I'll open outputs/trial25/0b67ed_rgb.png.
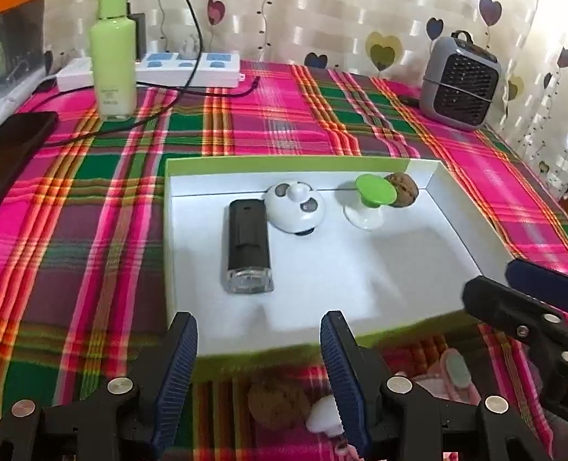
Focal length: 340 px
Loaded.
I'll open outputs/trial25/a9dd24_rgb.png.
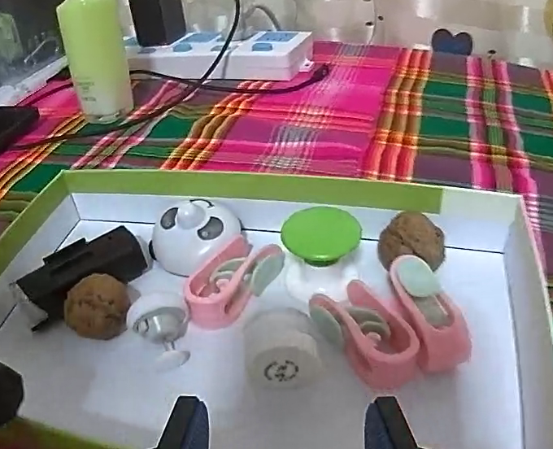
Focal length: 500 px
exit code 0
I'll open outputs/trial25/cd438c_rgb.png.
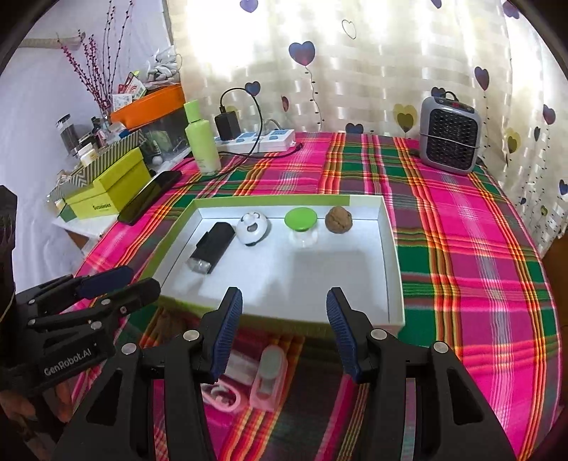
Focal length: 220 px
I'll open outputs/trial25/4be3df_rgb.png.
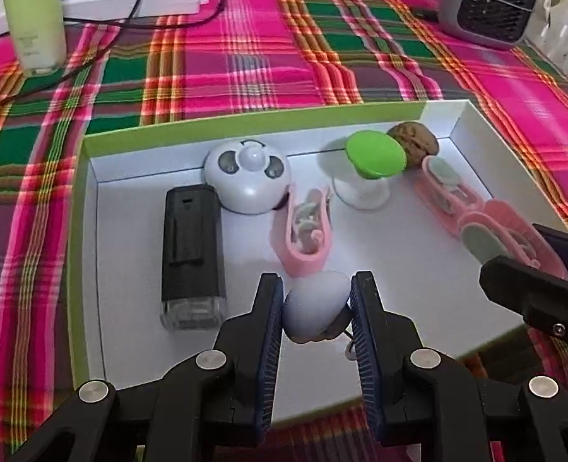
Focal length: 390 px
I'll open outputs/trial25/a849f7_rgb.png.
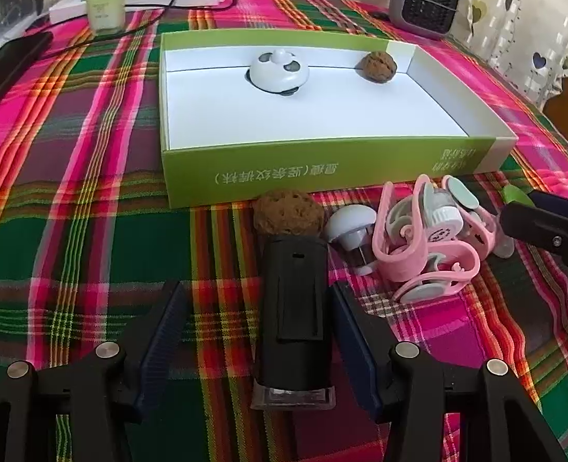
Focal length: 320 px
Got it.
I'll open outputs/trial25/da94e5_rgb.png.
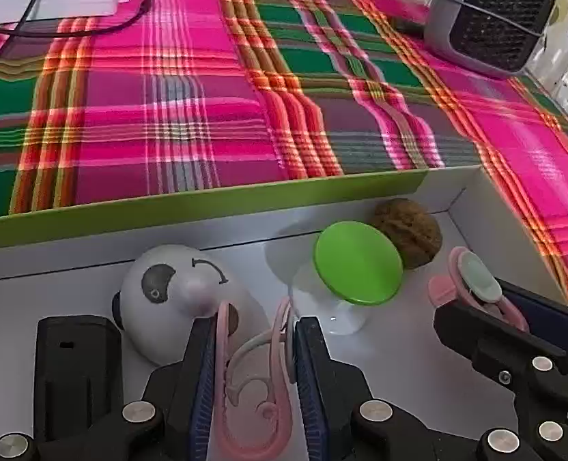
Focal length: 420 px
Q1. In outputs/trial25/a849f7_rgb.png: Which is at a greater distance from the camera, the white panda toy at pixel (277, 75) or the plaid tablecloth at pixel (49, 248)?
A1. The white panda toy

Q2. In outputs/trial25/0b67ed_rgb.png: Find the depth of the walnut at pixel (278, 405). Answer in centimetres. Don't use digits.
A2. Fourteen centimetres

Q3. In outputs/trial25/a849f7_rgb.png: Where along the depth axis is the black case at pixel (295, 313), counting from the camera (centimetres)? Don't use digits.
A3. Eleven centimetres

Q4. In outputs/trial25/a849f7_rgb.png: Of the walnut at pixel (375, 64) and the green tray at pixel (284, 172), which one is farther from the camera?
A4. The walnut

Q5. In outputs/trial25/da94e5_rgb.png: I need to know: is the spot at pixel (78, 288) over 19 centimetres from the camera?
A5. No

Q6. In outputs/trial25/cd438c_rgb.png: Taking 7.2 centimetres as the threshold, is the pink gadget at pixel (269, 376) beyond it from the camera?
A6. Yes

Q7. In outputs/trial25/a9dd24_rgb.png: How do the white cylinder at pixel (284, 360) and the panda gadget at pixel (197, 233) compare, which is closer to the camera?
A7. The white cylinder

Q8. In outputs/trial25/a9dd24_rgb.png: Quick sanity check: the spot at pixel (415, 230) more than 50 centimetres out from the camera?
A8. No

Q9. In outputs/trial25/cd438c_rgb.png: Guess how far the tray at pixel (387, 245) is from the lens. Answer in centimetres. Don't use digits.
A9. Nineteen centimetres

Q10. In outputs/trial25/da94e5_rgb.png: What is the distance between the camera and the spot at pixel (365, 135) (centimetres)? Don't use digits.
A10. Twenty-four centimetres

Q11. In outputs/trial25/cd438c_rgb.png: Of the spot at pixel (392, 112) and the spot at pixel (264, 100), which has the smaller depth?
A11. The spot at pixel (392, 112)

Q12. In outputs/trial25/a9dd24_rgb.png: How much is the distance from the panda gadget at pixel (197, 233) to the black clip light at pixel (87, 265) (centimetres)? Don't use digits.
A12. Five centimetres

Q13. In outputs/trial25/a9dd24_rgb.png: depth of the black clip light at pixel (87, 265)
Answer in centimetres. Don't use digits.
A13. Twenty-two centimetres

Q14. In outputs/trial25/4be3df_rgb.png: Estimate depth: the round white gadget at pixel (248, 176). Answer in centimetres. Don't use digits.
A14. Nineteen centimetres

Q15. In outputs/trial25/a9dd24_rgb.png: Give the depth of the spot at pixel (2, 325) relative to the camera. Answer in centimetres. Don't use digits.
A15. Twenty-two centimetres

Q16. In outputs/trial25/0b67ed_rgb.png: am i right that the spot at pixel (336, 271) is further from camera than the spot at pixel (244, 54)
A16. No

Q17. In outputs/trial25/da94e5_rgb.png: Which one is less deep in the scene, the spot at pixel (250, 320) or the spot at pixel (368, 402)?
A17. The spot at pixel (368, 402)

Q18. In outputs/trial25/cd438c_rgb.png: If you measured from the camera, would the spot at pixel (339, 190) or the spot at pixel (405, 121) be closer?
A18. The spot at pixel (339, 190)

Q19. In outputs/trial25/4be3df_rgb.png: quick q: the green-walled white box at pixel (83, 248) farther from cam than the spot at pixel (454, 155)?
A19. No

